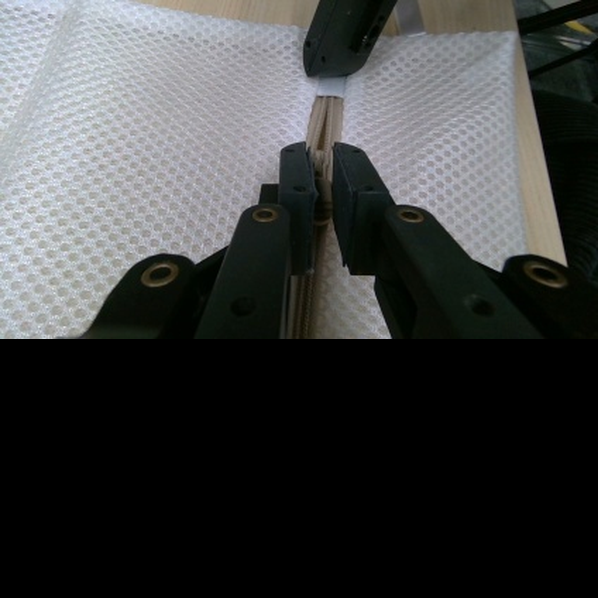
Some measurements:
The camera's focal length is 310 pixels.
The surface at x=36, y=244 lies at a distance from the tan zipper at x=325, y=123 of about 4.4 inches.
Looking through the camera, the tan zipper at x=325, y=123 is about 5.1 inches away.
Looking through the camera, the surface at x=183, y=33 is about 5.6 inches away.
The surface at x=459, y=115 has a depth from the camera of 5.2 inches.
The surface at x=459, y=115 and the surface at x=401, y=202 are 2.1 inches apart.
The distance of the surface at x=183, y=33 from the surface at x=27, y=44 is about 2.5 inches.
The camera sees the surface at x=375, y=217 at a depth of 2.8 inches.
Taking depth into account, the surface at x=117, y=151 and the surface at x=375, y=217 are 3.9 inches apart.
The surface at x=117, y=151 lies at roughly 4.6 inches from the camera.
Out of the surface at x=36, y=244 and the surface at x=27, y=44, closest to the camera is the surface at x=36, y=244.
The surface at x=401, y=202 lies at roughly 4.3 inches from the camera.
